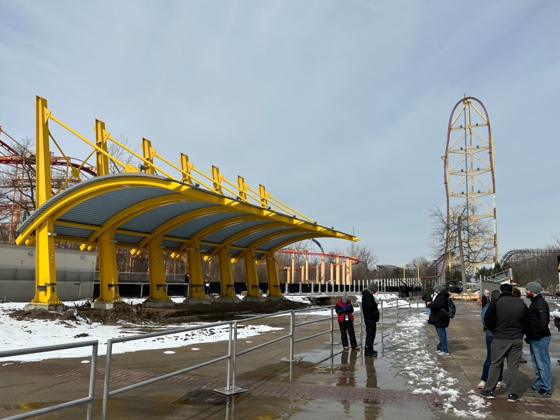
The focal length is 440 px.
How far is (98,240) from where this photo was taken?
20.0 metres

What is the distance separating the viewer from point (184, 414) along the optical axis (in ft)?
17.1

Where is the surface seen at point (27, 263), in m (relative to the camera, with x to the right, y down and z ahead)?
(-14.42, 3.06, 25.09)

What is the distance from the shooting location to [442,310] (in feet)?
32.3

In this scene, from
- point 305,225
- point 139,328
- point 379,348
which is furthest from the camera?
point 305,225

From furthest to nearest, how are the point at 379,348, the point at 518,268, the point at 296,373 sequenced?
the point at 518,268 → the point at 379,348 → the point at 296,373

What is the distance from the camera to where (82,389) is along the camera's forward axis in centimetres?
643

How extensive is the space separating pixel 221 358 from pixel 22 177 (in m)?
44.4

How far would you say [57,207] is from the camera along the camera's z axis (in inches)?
672

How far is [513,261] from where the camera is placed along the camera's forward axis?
7598 cm

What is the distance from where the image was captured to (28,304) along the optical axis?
16.6 metres

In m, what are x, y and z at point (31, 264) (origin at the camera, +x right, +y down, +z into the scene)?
(-14.35, 3.16, 25.29)

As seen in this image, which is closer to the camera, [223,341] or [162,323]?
[223,341]

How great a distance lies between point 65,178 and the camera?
43143 millimetres

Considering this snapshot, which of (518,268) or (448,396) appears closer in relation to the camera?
(448,396)

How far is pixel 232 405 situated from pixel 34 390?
304 cm

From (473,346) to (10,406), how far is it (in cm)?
1071

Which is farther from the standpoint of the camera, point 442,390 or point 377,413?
point 442,390

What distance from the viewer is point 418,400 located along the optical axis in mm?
5976

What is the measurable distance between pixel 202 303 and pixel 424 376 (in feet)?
61.7

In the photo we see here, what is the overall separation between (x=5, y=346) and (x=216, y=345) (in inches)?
200

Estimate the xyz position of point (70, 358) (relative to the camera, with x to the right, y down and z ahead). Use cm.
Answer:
(-432, 309, 899)

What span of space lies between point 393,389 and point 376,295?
40.8 metres
